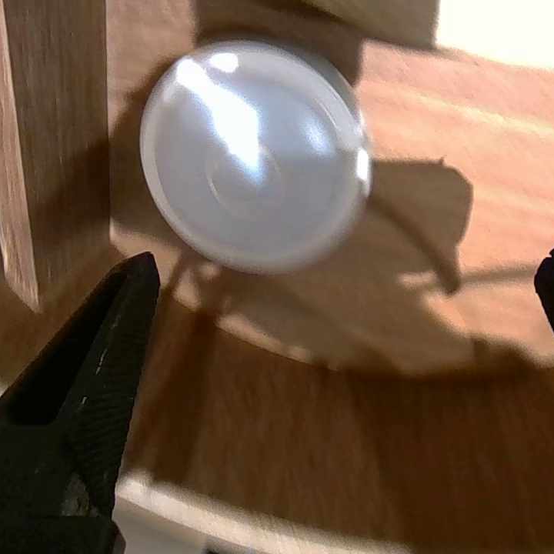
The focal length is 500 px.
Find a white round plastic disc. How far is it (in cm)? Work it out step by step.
Pixel: (257, 166)
Edge pixels: (234, 41), (275, 272)
Span in pixels = sqrt((275 - 234)**2 + (272 - 41)**2) = 235 px
Actual span ~ 9.4 cm
Distance from the camera = focal length * actual span / span in pixels = 500 * 9.4 / 235 = 20.0 cm
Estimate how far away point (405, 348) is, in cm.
26.5
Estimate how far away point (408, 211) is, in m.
0.225
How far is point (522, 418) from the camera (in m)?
0.239
